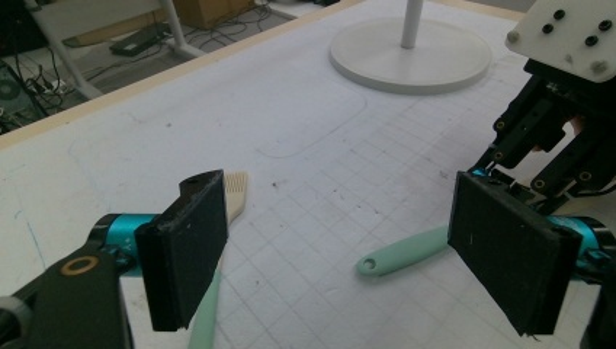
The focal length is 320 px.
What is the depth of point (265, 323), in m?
0.193
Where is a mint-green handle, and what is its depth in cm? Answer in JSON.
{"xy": [422, 245], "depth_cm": 21.9}
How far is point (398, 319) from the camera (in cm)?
19.1
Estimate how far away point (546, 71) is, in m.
0.175
